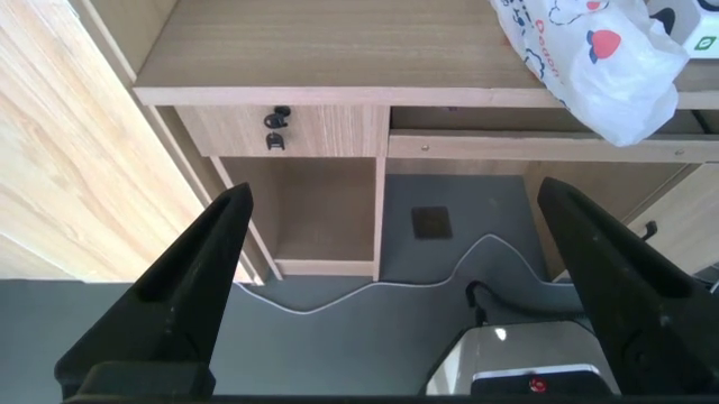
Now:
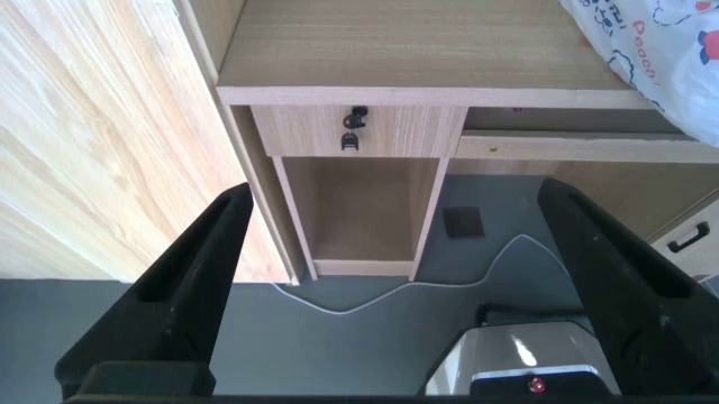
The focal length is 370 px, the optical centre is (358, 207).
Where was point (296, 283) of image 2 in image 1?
[260, 283]
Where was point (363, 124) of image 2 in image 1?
[285, 123]
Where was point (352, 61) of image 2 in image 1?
[271, 61]
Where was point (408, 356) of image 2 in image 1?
[369, 356]
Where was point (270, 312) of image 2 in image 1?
[233, 312]
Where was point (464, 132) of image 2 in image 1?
[392, 132]
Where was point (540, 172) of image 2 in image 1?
[511, 172]
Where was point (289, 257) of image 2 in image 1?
[248, 257]
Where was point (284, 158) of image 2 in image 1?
[222, 158]
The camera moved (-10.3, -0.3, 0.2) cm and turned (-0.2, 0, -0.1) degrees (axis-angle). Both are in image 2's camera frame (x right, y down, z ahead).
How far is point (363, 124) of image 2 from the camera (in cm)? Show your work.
Same point in image 1: (285, 123)
Lens distortion: small
Corrected for the turn = (285, 123) rotated by (0.2, 0, 0.1) degrees = (285, 122)
Shift in x = 285 − 363 = -78 px
Pixels from centre = 285 − 358 = -73 px
Depth = (focal length × move right − pixels from centre × move ahead) ÷ shift = (370 × (-10.3) − (-73) × 0.2) ÷ (-78) = (-3811 − (-14.6)) ÷ (-78) = -3796.4 ÷ (-78) = 48.7 cm
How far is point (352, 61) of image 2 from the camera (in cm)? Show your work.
Same point in image 1: (271, 61)
Lens distortion: small
Corrected for the turn = (271, 61) rotated by (0.2, 0, 0.1) degrees = (271, 59)
Shift in x = 271 − 352 = -81 px
Pixels from centre = 271 − 358 = -87 px
Depth = (focal length × move right − pixels from centre × move ahead) ÷ shift = (370 × (-10.3) − (-87) × 0.2) ÷ (-81) = (-3811 − (-17.4)) ÷ (-81) = -3793.6 ÷ (-81) = 46.8 cm
